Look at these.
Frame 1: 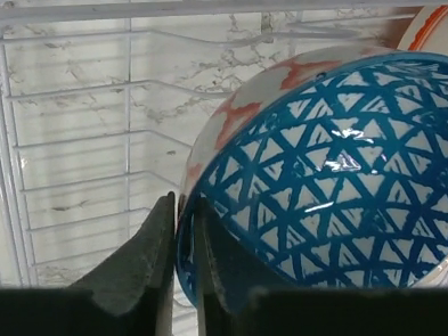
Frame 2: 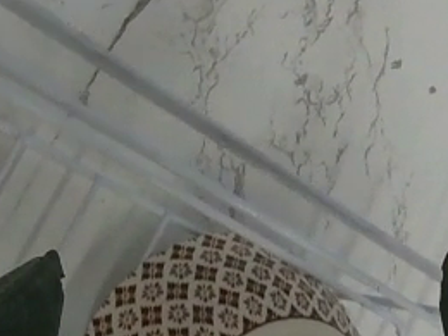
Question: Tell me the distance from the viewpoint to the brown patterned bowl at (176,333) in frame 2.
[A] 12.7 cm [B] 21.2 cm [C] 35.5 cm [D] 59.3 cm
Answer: B

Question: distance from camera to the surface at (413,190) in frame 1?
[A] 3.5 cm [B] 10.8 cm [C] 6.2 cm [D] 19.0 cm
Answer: D

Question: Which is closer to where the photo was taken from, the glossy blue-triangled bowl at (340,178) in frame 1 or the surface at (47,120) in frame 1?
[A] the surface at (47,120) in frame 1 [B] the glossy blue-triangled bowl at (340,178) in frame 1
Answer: B

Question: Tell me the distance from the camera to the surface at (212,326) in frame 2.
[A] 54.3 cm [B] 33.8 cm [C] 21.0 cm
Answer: C

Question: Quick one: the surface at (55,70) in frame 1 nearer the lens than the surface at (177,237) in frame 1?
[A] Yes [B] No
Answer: B

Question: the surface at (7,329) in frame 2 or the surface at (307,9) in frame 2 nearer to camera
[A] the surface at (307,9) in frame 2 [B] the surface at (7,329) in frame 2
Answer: B

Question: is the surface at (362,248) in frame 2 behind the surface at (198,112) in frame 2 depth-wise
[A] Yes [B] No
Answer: A

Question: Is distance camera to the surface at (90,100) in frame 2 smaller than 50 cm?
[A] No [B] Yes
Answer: B

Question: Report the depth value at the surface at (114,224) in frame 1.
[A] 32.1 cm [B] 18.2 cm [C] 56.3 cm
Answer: A

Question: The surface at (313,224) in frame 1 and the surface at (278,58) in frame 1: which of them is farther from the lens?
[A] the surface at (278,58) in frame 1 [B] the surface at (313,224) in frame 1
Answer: A

